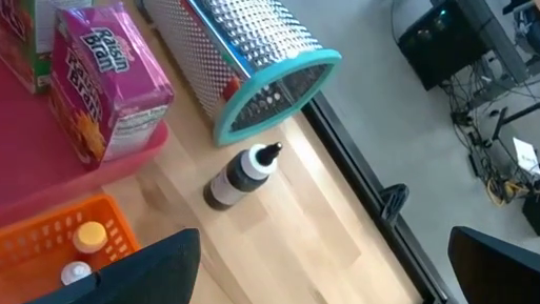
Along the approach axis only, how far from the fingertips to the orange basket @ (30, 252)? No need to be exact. 4 in.
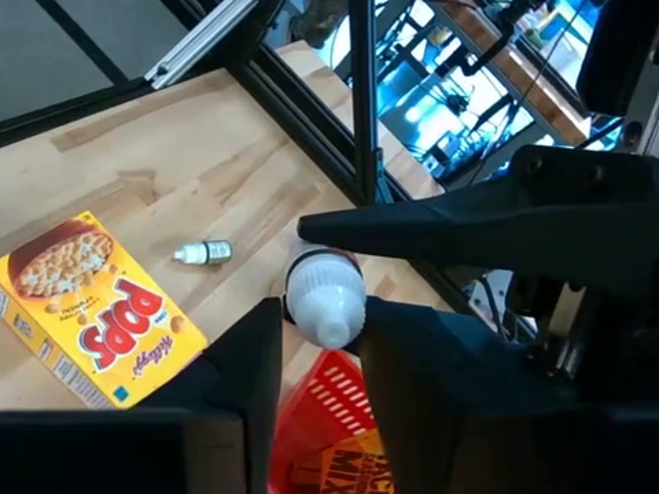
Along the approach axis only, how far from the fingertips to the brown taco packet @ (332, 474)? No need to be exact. 5 in.
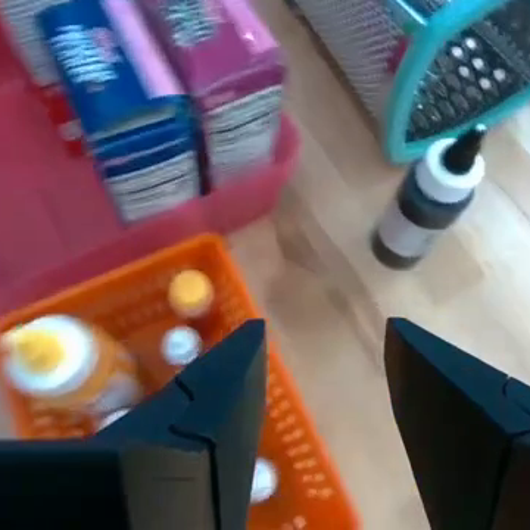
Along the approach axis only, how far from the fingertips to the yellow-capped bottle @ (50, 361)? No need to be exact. 2 in.
